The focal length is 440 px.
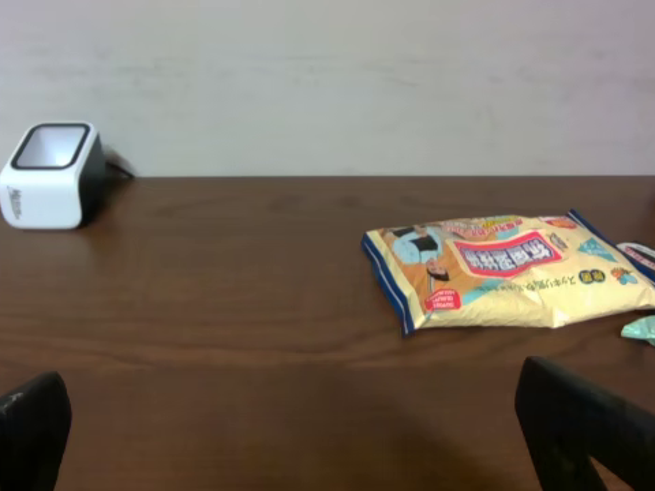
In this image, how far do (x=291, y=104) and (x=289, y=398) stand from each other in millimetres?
388

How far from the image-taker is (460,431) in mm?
284

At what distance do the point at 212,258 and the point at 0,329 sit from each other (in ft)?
0.616

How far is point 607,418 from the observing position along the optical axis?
0.246 ft

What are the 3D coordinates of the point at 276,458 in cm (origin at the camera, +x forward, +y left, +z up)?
(25.7, 3.0, -12.5)

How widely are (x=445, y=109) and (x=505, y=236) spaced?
0.241 m

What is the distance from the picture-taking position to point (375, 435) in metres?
0.277

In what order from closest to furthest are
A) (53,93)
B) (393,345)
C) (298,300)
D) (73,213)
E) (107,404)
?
1. (107,404)
2. (393,345)
3. (298,300)
4. (73,213)
5. (53,93)

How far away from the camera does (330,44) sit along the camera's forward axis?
1.736 ft

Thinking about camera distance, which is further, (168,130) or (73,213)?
(168,130)

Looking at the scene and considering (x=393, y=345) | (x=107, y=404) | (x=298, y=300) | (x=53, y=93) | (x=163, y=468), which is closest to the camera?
(x=163, y=468)

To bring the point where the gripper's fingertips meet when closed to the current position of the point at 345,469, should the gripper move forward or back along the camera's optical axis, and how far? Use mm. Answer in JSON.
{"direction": "forward", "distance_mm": 161}

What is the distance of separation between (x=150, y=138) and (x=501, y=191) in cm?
46.3

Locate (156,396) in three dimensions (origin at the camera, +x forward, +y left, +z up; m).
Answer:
(0.288, 0.115, -0.102)

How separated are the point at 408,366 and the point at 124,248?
29.9cm

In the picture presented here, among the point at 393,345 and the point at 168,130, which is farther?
the point at 168,130

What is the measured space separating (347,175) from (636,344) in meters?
0.374

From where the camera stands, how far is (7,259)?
407mm

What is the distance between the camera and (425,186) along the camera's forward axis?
604 mm

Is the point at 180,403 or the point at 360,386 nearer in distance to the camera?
the point at 180,403

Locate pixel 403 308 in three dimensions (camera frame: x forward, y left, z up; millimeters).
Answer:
(360, -59, -50)

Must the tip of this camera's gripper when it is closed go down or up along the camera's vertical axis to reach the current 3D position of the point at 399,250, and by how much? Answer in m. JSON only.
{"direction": "up", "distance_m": 0.030}

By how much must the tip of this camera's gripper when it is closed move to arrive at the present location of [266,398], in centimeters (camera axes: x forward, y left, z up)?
(19.9, 3.1, -6.8)

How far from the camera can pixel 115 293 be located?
1.231 ft

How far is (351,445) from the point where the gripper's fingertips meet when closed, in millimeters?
197

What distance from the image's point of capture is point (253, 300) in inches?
14.90

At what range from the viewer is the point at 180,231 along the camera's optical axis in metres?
0.471
